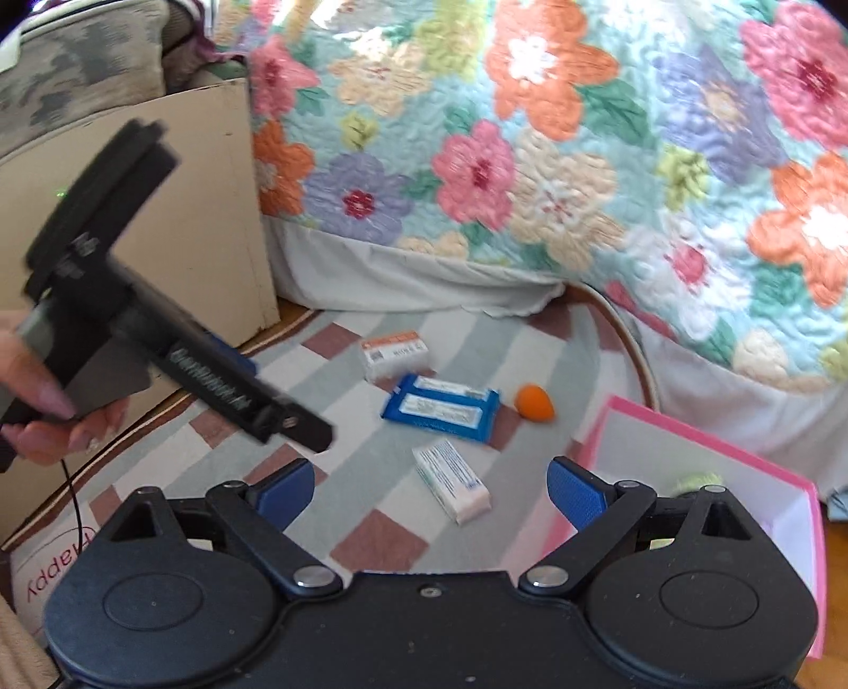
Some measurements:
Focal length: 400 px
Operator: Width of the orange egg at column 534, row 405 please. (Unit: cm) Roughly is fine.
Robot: Roughly 4 centimeters.
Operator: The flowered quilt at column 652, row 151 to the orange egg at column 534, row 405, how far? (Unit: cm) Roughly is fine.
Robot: Roughly 31 centimeters.
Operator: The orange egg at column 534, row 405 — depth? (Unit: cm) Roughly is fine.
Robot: Roughly 45 centimeters.
